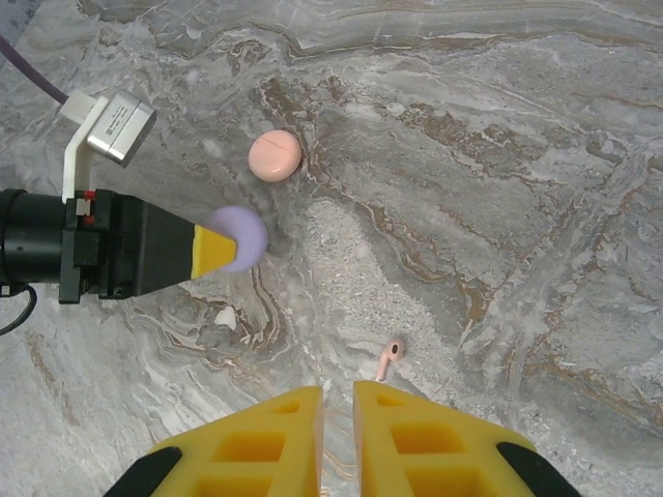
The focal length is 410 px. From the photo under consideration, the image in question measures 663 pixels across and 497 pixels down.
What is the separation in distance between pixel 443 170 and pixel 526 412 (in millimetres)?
185

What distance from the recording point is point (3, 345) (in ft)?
1.34

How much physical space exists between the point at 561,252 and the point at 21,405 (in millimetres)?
483

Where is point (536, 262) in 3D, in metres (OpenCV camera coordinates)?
(0.142, 0.009, 0.282)

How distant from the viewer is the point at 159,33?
508 millimetres

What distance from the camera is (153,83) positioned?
477mm

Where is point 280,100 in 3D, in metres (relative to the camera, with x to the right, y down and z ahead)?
(-0.053, -0.149, 0.406)

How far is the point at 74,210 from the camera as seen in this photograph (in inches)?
8.81

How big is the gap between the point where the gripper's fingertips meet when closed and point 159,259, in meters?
0.19

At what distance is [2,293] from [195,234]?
0.12 metres

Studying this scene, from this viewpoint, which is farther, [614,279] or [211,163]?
[211,163]

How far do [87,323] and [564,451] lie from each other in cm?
40.4

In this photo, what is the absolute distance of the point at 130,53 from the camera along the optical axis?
0.51m

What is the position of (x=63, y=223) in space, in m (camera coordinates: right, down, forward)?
(-0.155, -0.015, 0.231)

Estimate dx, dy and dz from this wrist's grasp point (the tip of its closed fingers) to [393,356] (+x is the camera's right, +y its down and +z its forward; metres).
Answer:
(0.040, 0.039, 0.184)

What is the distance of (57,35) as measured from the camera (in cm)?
58.0

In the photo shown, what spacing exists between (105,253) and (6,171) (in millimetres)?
406

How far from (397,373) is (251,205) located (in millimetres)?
196

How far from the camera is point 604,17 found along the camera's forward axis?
1.081ft

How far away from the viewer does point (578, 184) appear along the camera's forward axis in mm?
291

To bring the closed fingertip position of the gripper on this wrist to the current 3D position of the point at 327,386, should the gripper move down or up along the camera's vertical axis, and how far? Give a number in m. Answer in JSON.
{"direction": "down", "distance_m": 0.066}

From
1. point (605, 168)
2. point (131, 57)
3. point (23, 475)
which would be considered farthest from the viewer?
point (131, 57)

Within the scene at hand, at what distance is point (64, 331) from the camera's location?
38.9 centimetres

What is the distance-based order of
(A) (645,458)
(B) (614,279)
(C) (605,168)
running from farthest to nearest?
(C) (605,168) → (B) (614,279) → (A) (645,458)

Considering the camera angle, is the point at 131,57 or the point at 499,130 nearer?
the point at 499,130

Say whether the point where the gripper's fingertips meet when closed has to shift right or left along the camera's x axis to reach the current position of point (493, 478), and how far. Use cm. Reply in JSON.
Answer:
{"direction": "right", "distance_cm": 2.1}
